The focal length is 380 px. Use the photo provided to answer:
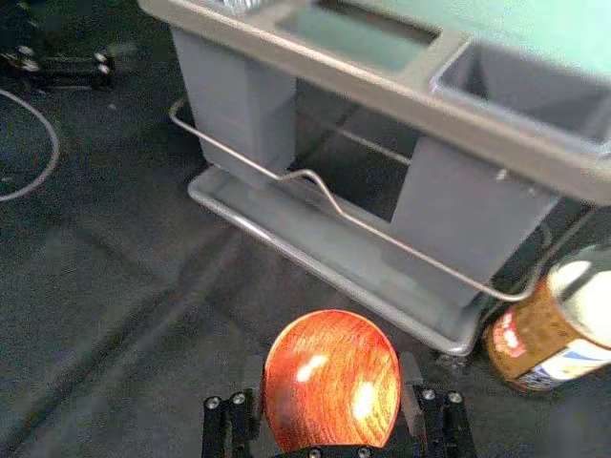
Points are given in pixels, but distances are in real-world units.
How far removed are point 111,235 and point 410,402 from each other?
0.824ft

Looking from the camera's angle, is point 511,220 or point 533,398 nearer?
point 511,220

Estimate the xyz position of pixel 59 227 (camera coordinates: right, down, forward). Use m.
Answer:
(-0.194, -0.002, 0.295)

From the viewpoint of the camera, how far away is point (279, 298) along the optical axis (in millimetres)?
263

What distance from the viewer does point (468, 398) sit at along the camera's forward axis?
0.227 meters

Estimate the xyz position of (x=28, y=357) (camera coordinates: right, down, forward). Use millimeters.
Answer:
(-175, 81, 236)

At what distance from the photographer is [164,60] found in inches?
17.24

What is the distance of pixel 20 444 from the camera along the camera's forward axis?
0.209 m

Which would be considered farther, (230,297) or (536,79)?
(230,297)

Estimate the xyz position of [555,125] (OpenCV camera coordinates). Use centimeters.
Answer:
(10.7, -4.5, 15.9)

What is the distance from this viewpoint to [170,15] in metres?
0.189

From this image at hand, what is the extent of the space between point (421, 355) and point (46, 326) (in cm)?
24.7

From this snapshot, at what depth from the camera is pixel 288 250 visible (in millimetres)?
271

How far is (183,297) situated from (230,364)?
0.059m

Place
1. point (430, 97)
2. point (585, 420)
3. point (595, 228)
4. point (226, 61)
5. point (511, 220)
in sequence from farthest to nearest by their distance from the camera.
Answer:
point (595, 228) → point (585, 420) → point (226, 61) → point (511, 220) → point (430, 97)

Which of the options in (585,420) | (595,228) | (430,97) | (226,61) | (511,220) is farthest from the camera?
(595,228)

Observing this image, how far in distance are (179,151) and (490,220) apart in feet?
0.919

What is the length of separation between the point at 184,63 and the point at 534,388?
27.8 centimetres

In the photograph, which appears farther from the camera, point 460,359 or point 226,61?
point 460,359

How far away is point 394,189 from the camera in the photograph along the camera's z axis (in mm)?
336

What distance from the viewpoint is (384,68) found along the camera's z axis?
149 millimetres

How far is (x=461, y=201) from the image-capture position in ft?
0.553

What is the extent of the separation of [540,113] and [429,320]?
0.139 m
